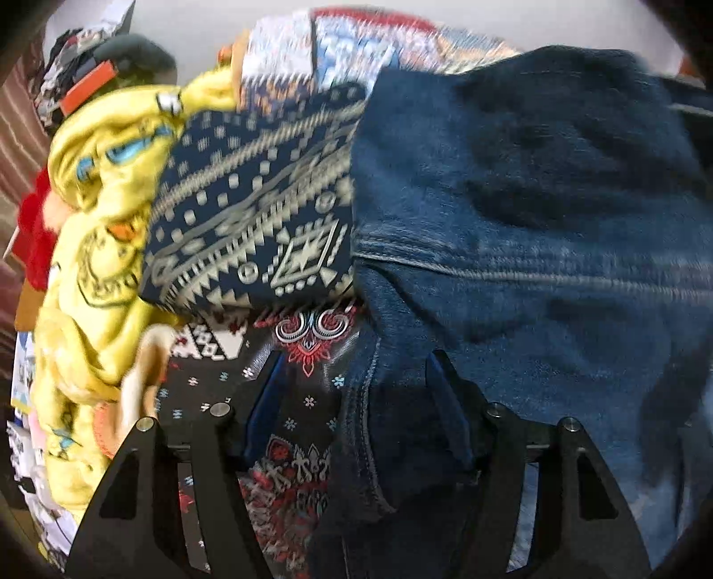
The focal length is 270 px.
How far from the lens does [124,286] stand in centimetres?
16.0

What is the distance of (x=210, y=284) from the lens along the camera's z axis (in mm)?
137

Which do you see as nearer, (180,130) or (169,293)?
(169,293)

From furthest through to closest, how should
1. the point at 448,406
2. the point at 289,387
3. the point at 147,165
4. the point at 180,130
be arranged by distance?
the point at 180,130 → the point at 147,165 → the point at 289,387 → the point at 448,406

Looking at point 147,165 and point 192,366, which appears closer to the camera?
point 192,366

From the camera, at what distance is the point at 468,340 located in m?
0.111

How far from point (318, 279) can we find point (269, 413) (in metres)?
0.071

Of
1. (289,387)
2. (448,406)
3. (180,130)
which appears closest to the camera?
(448,406)

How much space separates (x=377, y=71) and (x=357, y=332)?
390 mm

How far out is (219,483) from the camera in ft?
0.147

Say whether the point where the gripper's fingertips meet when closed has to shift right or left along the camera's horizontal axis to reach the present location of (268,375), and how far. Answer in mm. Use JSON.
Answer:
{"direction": "left", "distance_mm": 32}

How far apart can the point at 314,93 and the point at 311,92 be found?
5.3 centimetres

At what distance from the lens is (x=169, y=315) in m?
0.184

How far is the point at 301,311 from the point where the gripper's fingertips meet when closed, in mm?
43

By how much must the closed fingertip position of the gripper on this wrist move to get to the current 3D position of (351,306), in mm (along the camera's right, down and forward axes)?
(-3, -24, 16)

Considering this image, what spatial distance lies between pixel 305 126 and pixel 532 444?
27.0 cm

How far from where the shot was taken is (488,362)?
0.106 m

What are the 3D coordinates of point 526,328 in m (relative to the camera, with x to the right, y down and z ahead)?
(0.074, 0.018, 0.102)

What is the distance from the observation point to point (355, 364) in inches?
5.05

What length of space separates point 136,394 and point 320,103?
1.040ft

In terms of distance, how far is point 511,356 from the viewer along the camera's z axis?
10.3cm

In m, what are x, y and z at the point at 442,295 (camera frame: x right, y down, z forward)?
(0.036, 0.003, 0.111)

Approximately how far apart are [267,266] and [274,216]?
0.035m

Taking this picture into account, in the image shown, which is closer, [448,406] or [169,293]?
[448,406]

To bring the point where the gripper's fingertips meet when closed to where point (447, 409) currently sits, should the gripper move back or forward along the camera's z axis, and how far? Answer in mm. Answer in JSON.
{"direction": "back", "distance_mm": 48}

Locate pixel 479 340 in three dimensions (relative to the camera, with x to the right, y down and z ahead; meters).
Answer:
(0.054, 0.023, 0.110)

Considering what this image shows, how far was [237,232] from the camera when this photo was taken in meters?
0.154
